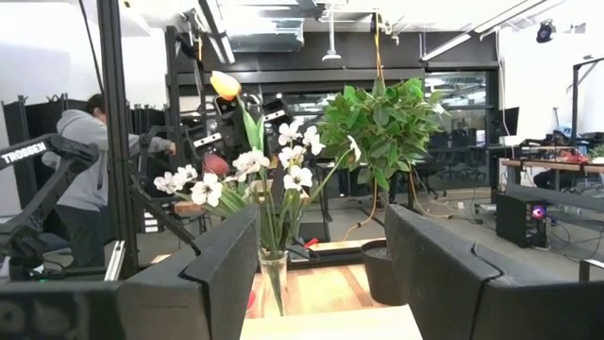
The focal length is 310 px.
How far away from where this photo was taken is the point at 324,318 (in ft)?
0.985

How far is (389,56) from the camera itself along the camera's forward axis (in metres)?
4.943

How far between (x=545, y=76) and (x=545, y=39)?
1.897 ft

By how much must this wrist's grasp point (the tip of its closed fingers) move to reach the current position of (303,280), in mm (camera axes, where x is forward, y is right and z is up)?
(608, -5, -243)

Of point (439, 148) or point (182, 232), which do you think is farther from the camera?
point (439, 148)

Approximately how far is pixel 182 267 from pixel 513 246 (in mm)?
3899

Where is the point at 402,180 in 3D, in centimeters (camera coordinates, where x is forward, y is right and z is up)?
(490.0, 161.9, -20.4)

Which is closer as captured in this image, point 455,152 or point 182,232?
point 182,232

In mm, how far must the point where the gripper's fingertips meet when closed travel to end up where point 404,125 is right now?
437

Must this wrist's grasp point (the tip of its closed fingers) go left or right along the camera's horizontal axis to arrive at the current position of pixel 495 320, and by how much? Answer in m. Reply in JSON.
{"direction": "right", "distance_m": 0.025}

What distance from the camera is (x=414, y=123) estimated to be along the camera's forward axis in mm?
514

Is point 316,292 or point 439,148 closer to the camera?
point 316,292

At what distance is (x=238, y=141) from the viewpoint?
501mm

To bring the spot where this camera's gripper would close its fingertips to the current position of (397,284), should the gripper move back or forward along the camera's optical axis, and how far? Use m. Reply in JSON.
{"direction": "forward", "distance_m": 0.467}

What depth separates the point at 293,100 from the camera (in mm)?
4878

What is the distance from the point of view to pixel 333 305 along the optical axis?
1.975 feet

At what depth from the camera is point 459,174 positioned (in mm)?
5024

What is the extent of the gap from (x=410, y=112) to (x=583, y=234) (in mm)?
3663

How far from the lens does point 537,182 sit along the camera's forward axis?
11.240 ft

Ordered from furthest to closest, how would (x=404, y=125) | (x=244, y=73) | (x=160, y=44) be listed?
(x=244, y=73), (x=160, y=44), (x=404, y=125)

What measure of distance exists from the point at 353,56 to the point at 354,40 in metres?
0.253

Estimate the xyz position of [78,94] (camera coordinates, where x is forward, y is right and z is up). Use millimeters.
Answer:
(3463, -2523, 829)

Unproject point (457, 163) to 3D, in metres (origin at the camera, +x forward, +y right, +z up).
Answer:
(5.011, 2.557, 0.068)

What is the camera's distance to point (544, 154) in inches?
133.59

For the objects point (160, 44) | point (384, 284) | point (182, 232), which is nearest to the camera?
point (384, 284)

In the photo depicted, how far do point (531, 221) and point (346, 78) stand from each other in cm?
310.3

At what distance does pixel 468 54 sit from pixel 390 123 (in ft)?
18.445
